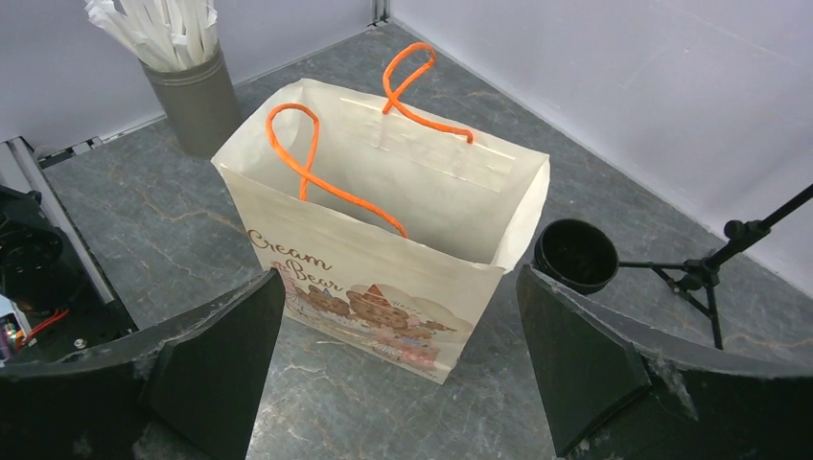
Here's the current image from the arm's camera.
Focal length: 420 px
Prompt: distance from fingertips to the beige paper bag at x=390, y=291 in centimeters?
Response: 17.7

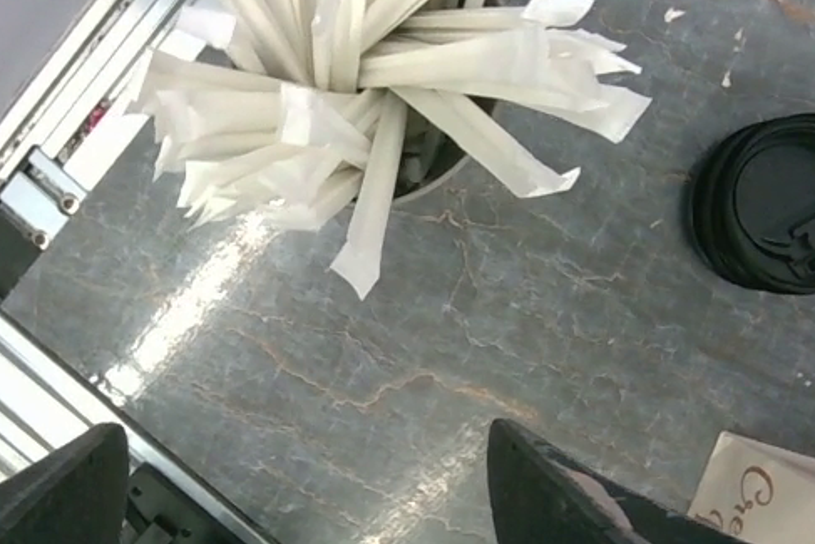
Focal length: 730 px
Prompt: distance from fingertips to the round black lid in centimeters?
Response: 34.7

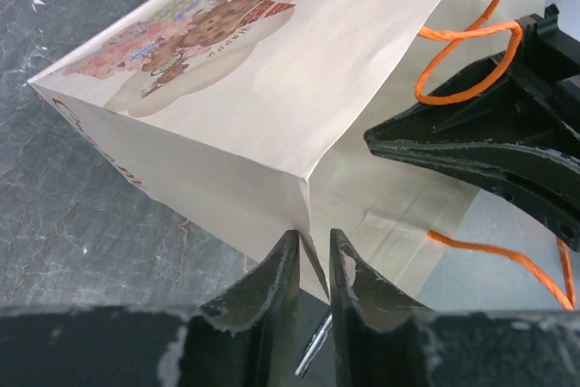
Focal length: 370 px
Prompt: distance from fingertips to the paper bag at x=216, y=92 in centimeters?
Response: 6.9

